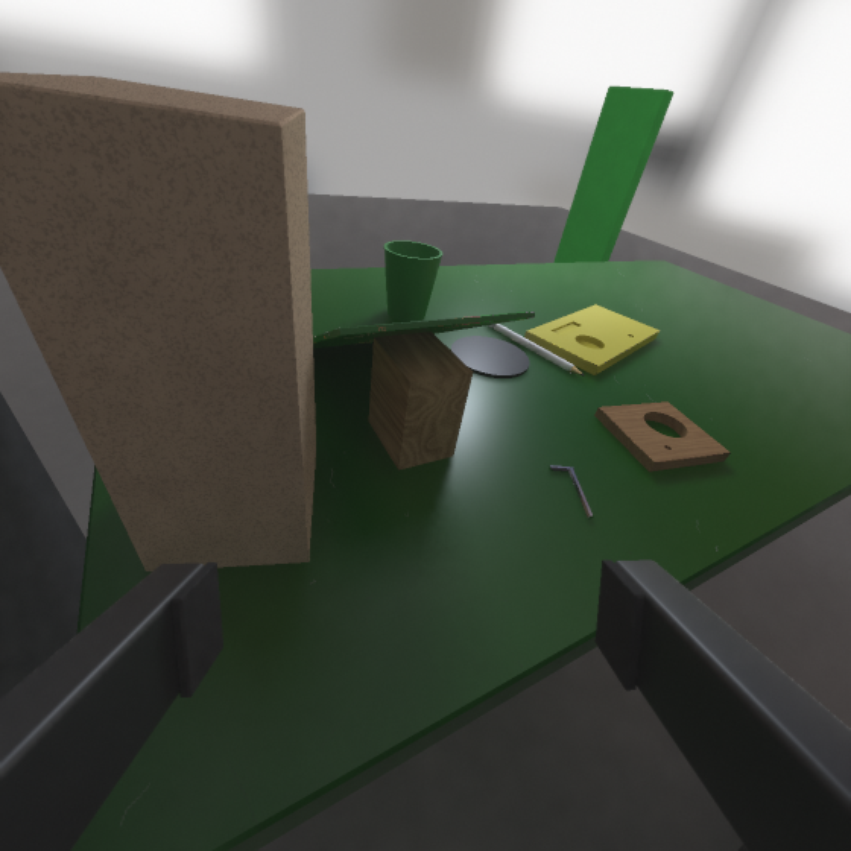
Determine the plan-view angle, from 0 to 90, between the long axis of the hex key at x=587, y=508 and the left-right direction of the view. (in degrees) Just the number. 89
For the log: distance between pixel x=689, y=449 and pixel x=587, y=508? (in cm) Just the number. 13.2
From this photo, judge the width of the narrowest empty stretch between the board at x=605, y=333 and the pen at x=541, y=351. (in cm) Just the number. 0.8
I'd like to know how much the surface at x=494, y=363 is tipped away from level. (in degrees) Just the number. 0
